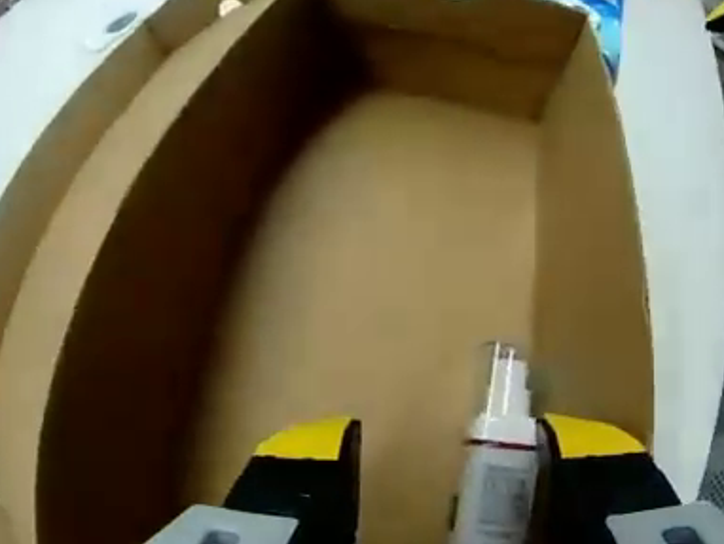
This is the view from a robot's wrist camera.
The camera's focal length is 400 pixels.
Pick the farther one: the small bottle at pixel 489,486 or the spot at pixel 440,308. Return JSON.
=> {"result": "spot at pixel 440,308"}
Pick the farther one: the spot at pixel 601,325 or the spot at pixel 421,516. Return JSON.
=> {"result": "spot at pixel 421,516"}
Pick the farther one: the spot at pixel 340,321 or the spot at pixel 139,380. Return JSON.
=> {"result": "spot at pixel 340,321"}
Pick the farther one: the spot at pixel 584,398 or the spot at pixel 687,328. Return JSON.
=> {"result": "spot at pixel 687,328"}
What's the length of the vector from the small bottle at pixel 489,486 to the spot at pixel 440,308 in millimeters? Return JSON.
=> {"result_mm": 84}
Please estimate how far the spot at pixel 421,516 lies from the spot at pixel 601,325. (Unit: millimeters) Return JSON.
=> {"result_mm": 106}
